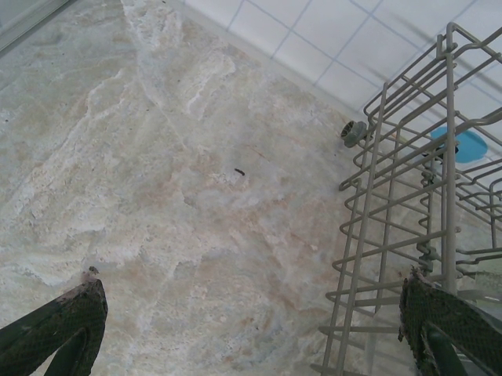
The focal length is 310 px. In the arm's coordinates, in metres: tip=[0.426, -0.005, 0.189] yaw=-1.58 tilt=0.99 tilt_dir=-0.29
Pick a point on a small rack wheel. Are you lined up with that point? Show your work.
Small rack wheel: at (353, 132)
Where the gripper would land if it went straight down: (165, 321)
Offset right in the image ≈ 0.195 m
Offset up in the image ≈ 0.214 m
Image right, in the arm's axes = (cos(yaw), sin(yaw)) = (cos(-1.58), sin(-1.58)) = (-0.009, -1.000)
Image up, in the arm's axes = (-sin(yaw), cos(yaw)) = (1.000, -0.009)
Move = offset right × image right + offset up × image up = 0.195 × (-0.009, -1.000) + 0.214 × (1.000, -0.009) = (0.212, -0.197) m
Goal = tip + move = (0.426, -0.005) + (0.212, -0.197) = (0.638, -0.202) m
Length of the move = √(0.212² + (-0.197)²) = 0.289 m
Lined up (within 0.02 m)? 0.289 ≥ 0.02, so no
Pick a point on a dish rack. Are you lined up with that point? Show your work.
Dish rack: at (400, 230)
Where the gripper would land if it went straight down: (165, 321)
Offset right in the image ≈ 0.276 m
Offset up in the image ≈ 0.110 m
Image right, in the arm's axes = (cos(yaw), sin(yaw)) = (cos(-1.58), sin(-1.58)) = (-0.009, -1.000)
Image up, in the arm's axes = (-sin(yaw), cos(yaw)) = (1.000, -0.009)
Move = offset right × image right + offset up × image up = 0.276 × (-0.009, -1.000) + 0.110 × (1.000, -0.009) = (0.108, -0.277) m
Goal = tip + move = (0.426, -0.005) + (0.108, -0.277) = (0.534, -0.282) m
Length of the move = √(0.108² + (-0.277)²) = 0.297 m
Lined up (within 0.02 m)? 0.297 ≥ 0.02, so no
